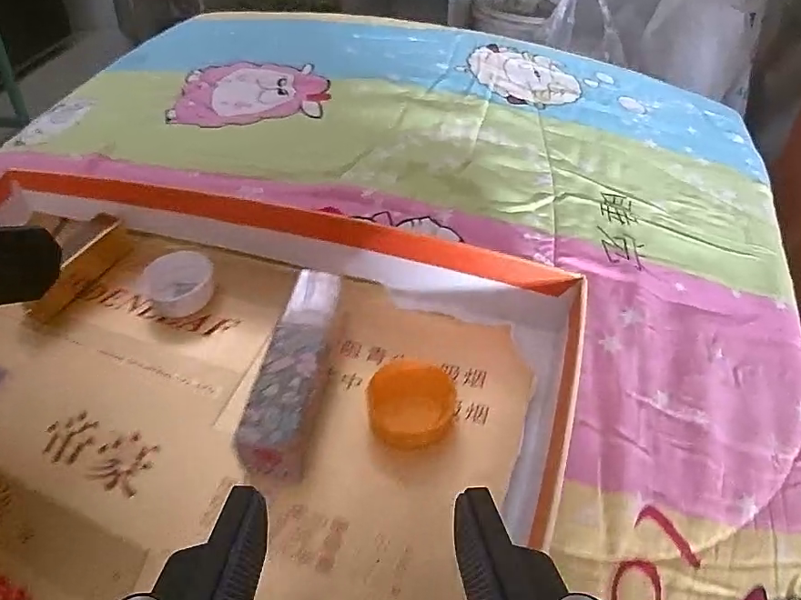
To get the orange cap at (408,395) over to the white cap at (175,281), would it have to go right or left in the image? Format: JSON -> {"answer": "left"}
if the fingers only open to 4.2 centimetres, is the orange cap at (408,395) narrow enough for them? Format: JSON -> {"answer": true}
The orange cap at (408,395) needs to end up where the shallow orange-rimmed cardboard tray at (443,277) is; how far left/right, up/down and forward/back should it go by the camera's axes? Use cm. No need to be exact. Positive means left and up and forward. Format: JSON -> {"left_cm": -2, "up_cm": 4, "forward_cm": 2}
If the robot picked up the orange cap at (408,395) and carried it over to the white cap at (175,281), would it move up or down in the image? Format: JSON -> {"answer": "up"}
